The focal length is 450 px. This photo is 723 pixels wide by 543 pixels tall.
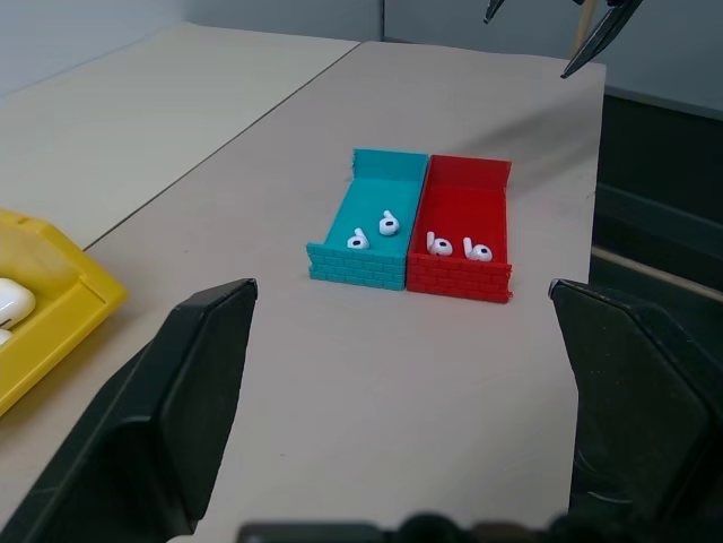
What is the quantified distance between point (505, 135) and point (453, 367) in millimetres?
318

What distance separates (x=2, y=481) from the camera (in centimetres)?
22.5

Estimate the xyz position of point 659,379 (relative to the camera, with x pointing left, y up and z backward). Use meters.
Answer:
(-0.046, -0.017, -0.068)

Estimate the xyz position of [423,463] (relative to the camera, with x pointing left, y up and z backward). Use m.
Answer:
(-0.031, -0.098, -0.227)

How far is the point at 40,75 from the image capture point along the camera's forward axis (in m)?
0.635

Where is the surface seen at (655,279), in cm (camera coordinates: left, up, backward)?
(-73.8, -1.8, -110.3)

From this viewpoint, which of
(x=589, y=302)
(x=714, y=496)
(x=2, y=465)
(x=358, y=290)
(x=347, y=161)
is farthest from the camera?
(x=347, y=161)

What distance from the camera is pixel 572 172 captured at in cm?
43.0

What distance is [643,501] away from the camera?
0.070 metres

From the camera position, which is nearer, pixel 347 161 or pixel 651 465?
pixel 651 465

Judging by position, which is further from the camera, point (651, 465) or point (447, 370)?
point (447, 370)

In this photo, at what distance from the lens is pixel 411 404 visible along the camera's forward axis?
0.827 ft

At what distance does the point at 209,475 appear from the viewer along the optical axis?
7.4 cm

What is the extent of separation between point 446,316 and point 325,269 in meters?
0.092

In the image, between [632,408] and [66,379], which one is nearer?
[632,408]

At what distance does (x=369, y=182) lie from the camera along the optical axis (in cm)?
41.8

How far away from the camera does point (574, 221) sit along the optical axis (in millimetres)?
373

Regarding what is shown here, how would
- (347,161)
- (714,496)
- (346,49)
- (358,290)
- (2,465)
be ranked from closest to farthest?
(714,496)
(2,465)
(358,290)
(347,161)
(346,49)

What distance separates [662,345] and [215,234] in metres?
0.351

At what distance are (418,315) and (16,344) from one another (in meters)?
0.236

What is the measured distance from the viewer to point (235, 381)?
8.9 cm

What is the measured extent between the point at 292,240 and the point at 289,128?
0.208 meters

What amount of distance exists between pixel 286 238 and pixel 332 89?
1.047ft
